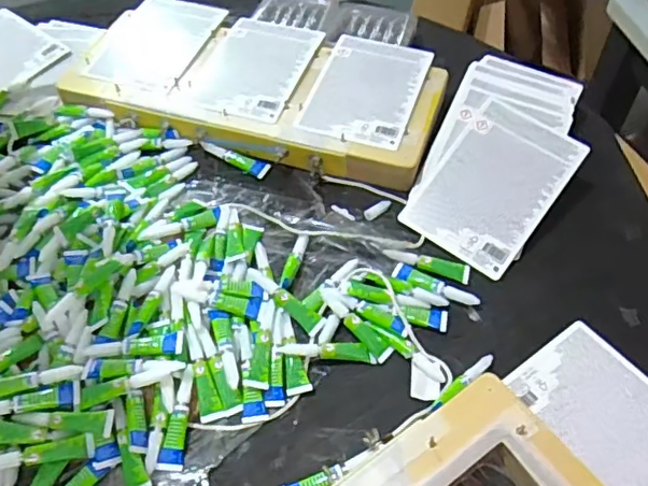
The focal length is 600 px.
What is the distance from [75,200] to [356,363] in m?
0.33

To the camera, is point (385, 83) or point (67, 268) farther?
point (385, 83)

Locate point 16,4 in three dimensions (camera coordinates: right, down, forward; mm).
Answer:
(-432, -335, 849)

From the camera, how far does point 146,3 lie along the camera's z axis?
2.557 ft

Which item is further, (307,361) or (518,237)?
(518,237)

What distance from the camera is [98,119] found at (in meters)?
0.69

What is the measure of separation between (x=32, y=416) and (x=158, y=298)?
133 mm

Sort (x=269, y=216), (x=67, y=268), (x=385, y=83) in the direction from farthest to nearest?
(x=385, y=83)
(x=269, y=216)
(x=67, y=268)

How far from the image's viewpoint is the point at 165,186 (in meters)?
0.63

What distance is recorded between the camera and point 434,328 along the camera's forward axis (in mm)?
531

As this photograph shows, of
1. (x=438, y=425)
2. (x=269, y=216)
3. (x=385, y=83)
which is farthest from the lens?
(x=385, y=83)

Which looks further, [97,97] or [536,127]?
[97,97]

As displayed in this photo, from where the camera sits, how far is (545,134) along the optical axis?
1.991 feet

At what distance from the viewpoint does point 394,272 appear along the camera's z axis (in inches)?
22.42

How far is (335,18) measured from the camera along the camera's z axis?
2.551ft

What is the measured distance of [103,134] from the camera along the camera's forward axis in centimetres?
67.9

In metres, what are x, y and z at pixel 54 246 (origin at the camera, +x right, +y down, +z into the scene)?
(-0.252, 0.004, 0.565)

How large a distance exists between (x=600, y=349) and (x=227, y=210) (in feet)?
1.21

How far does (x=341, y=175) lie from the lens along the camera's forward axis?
63.3cm

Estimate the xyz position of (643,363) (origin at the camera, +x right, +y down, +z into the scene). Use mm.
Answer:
(272, 103, 514)

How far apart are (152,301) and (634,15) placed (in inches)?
28.80

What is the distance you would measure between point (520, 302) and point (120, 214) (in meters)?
0.39

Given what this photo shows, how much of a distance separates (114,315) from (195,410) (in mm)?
109
